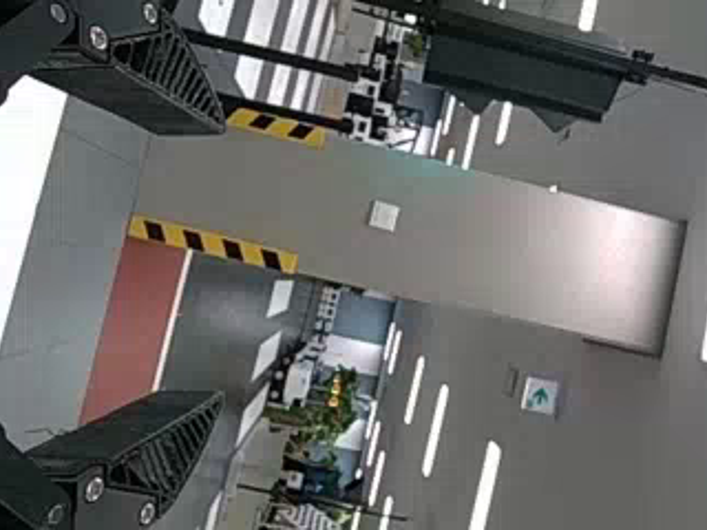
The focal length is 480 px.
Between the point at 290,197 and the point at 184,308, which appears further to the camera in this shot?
the point at 184,308

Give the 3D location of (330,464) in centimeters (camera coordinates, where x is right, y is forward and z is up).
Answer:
(-36.3, 787.8, -327.4)

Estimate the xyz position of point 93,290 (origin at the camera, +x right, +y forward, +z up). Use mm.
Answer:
(-1078, 2095, -106)

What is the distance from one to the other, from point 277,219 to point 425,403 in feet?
16.412

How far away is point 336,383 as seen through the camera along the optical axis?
789.2 centimetres

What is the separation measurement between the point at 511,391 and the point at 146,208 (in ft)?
10.576

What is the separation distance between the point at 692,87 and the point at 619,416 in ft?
5.727

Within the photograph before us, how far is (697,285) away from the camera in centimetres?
211.9

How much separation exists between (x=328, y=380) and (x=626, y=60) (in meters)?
7.021

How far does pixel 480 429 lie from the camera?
15.131 feet

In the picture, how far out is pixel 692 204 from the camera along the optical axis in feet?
7.459

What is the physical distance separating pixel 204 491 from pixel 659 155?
16.369 feet

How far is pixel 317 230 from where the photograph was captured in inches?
90.54

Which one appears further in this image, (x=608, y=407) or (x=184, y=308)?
(x=184, y=308)

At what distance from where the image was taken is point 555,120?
1896 millimetres

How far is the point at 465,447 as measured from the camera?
4.938m

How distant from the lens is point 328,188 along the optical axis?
2311 mm

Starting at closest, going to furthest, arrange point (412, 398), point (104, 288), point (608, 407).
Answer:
point (104, 288) → point (608, 407) → point (412, 398)

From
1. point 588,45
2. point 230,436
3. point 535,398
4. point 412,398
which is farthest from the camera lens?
point 412,398

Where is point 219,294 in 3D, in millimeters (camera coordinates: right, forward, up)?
(-1060, 3948, -239)

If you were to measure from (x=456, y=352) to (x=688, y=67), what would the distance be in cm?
426.4

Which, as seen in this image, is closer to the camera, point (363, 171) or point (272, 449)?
point (363, 171)

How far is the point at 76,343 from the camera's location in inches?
80.75
